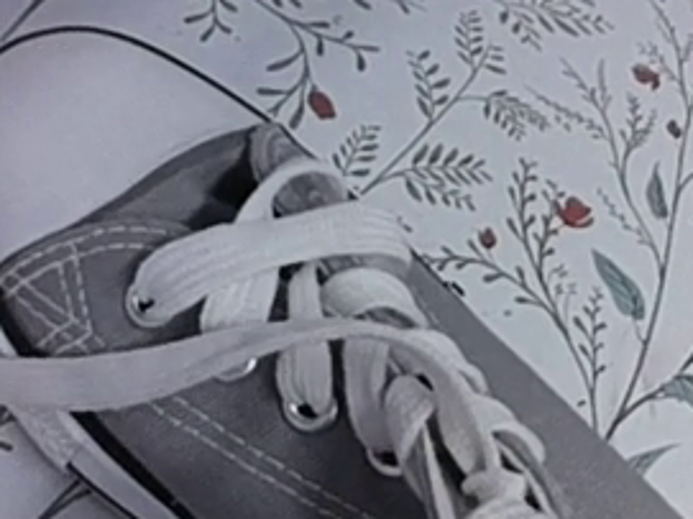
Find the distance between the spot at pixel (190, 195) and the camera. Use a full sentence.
Seen from the camera, the spot at pixel (190, 195) lies at a depth of 16.3 cm.
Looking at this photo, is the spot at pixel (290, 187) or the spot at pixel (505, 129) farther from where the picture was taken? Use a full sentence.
Between the spot at pixel (290, 187) and the spot at pixel (505, 129), the more distant from the lens is the spot at pixel (505, 129).
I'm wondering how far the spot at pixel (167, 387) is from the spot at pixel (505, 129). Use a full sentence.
As the crow flies, the spot at pixel (505, 129) to the spot at pixel (167, 387) is 15.4 cm.
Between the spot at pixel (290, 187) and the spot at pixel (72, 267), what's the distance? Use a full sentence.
Measured point to point, the spot at pixel (290, 187) and the spot at pixel (72, 267) are 4.1 cm apart.
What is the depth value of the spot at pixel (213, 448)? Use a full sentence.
The spot at pixel (213, 448) is at a depth of 14.1 cm.
